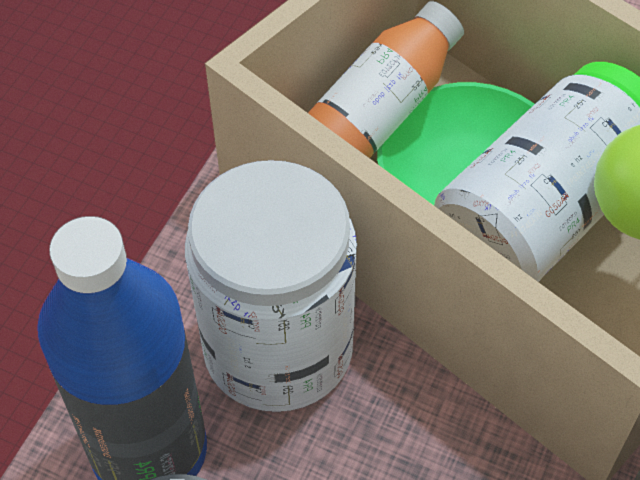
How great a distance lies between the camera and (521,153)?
655 mm

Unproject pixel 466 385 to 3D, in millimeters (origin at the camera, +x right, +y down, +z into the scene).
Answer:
(85, 84, 695)

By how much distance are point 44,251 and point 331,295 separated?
117.7 cm

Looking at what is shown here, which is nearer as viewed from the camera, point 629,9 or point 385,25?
point 629,9

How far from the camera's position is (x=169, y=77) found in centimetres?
188.4

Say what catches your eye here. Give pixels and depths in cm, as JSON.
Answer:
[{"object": "jar", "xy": [273, 283], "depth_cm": 58.0}]

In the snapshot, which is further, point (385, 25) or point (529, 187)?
point (385, 25)

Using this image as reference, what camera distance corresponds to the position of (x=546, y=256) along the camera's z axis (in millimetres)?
647

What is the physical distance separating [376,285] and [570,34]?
0.641 feet

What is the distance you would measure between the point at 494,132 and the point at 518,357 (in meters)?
0.203

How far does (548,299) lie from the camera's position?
0.587m

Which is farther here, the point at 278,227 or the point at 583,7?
the point at 583,7

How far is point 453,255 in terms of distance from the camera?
0.609 meters

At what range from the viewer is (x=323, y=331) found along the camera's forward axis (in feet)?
2.038

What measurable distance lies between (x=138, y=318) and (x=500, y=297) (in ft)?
0.610

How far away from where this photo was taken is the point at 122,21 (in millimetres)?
1951

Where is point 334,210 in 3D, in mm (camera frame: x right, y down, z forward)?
(7, -15, 603)

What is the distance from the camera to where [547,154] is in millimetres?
653
